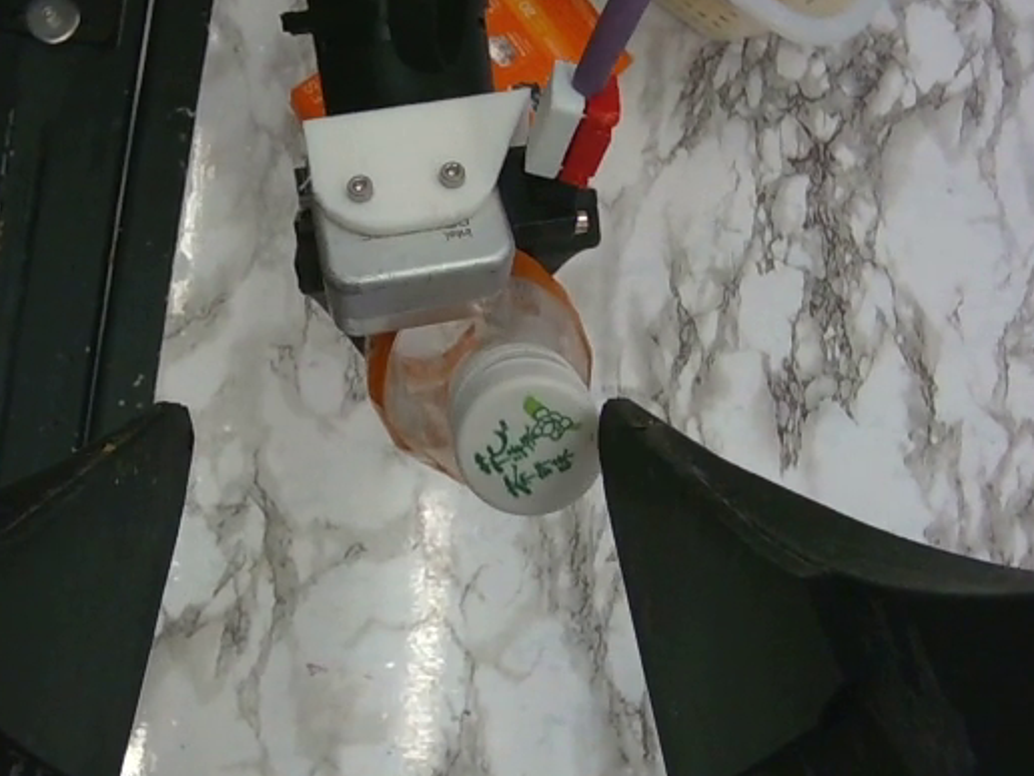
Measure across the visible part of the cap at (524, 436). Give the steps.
Real span ≈ 3.4 cm
Opposite edges: (524, 343), (524, 514)
Apparent span = 514 − 343 = 171 px
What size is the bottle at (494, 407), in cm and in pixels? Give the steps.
Real span ≈ 5.3 cm
Opposite edges: (412, 455), (589, 353)
Apparent span = √((589 − 412)² + (455 − 353)²) = 204 px
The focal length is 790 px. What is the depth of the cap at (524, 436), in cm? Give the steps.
Distance from the camera = focal length × real span ÷ apparent span = 790 × 3.4 ÷ 171 = 15.7 cm
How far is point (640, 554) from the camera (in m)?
0.122
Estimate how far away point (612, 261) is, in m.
0.477
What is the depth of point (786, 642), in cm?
7.2
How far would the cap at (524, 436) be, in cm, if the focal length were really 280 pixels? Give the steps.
Distance from the camera = focal length × real span ÷ apparent span = 280 × 3.4 ÷ 171 = 5.6 cm
